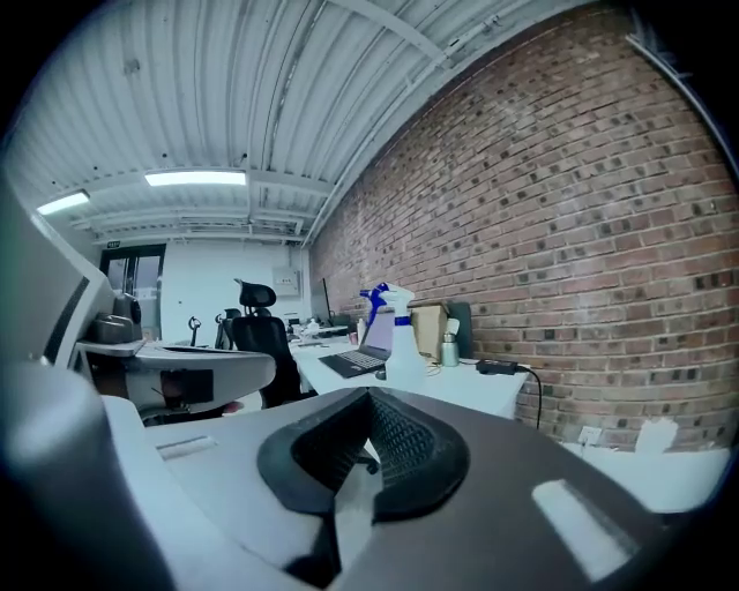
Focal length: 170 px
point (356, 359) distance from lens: 83.4 centimeters
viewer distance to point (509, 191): 57.7 centimeters
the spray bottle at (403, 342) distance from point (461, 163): 102.3 centimeters
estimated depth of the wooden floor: no wooden floor visible
